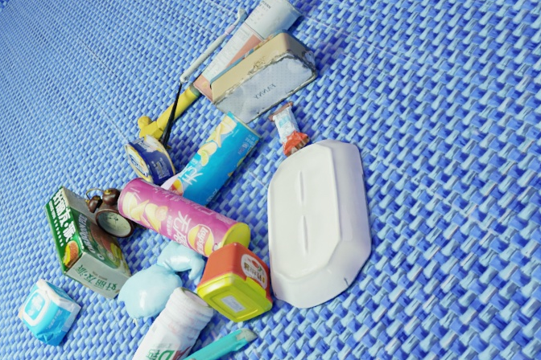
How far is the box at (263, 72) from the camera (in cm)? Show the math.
Edges: (217, 108), (307, 47)
Physical size across the line of sight ≈ 17.7 cm
Size in pixels = √((307 − 217)² + (108 − 47)²) = 109 px
Focal length ≈ 740 px
Depth = focal length × physical size / size in pixels = 740 × 17.7 / 109 = 120.2 cm
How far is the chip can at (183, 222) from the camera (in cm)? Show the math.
Edges: (120, 190), (248, 246)
Physical size across the line of sight ≈ 21.2 cm
Size in pixels = √((248 − 120)² + (246 − 190)²) = 140 px
Depth = focal length × physical size / size in pixels = 740 × 21.2 / 140 = 112.1 cm
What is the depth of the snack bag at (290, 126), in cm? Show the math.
Edges: (277, 108), (298, 149)
Physical size across the line of sight ≈ 7.2 cm
Size in pixels = √((298 − 277)² + (149 − 108)²) = 46 px
Depth = focal length × physical size / size in pixels = 740 × 7.2 / 46 = 115.8 cm
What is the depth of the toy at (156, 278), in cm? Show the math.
Edges: (127, 312), (195, 251)
Physical size across the line of sight ≈ 14.6 cm
Size in pixels = √((195 − 127)² + (312 − 251)²) = 91 px
Depth = focal length × physical size / size in pixels = 740 × 14.6 / 91 = 118.7 cm
